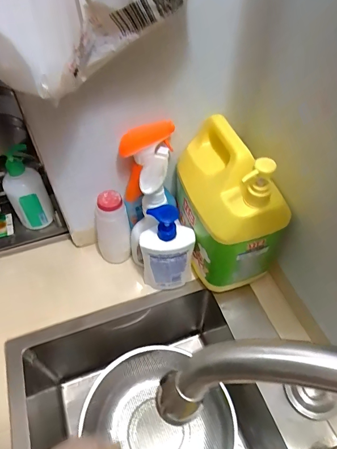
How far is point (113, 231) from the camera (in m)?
0.61
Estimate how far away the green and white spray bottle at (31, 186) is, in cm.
67.7
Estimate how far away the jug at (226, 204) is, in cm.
56.8
